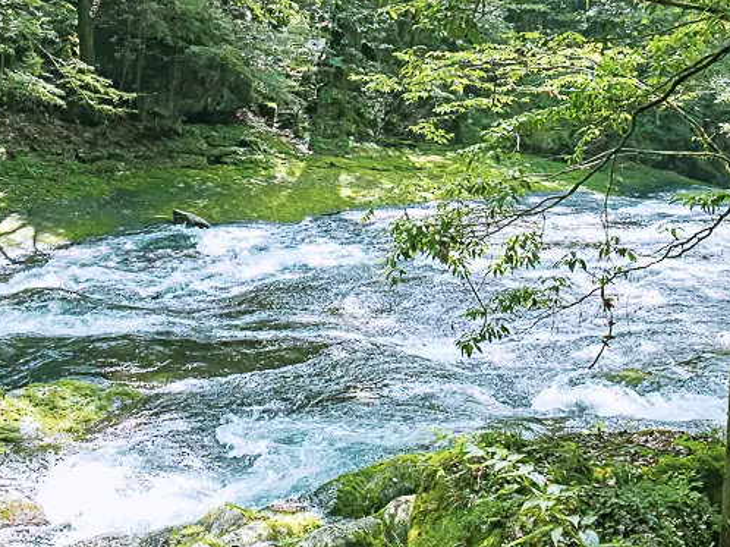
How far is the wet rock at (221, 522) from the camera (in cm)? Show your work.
Edge pixels: (204, 531), (243, 509)
Actual size ≈ 27.0 cm
Size in pixels = sqrt((243 - 204)^2 + (531 - 509)^2) = 45 px
Focal length ≈ 790 px
Depth = focal length * actual size / size in pixels = 790 * 27.0 / 45 = 474.0 cm
